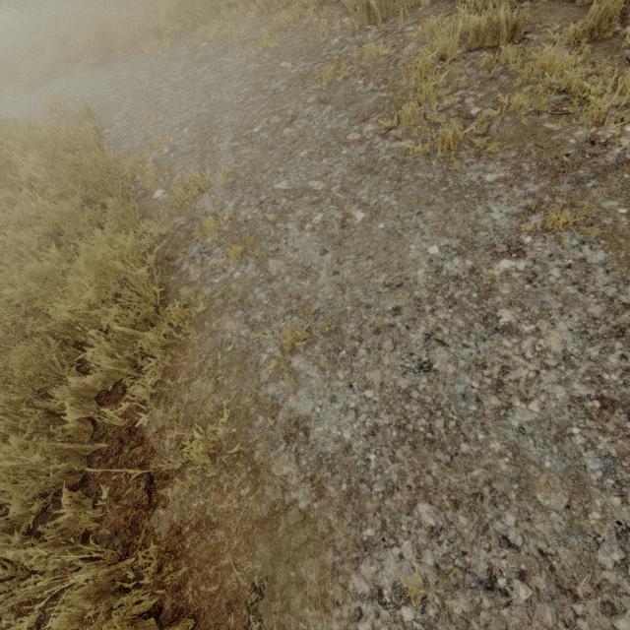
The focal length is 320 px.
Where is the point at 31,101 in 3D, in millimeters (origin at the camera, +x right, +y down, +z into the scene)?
(-8142, -6131, 9062)

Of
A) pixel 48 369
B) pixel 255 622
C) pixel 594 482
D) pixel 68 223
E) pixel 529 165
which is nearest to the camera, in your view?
pixel 594 482

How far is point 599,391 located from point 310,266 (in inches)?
76.9

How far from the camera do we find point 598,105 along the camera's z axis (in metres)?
2.36

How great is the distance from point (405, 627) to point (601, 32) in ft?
15.8

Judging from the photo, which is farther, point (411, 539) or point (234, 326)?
point (234, 326)

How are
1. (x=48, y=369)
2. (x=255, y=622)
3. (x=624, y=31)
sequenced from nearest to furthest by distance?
(x=255, y=622) → (x=48, y=369) → (x=624, y=31)

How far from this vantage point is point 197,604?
5.43 feet

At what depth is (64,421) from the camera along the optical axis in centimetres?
254

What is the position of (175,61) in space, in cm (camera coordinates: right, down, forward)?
(-296, -539, 670)

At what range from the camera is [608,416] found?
5.00 feet

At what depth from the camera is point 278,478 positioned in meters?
1.85

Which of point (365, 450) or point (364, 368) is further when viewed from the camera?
point (364, 368)

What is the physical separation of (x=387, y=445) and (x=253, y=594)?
1.01 metres

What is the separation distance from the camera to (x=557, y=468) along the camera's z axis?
58.6 inches

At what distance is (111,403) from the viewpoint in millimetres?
2523

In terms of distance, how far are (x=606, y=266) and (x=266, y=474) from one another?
238 centimetres

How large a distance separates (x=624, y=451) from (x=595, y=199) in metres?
1.62

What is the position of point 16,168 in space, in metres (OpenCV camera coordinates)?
(-5.25, -2.57, 5.53)

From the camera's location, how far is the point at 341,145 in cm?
333

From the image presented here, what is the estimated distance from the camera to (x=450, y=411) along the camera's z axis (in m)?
1.75

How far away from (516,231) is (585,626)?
6.74 feet

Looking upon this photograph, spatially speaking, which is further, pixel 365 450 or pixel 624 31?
pixel 624 31
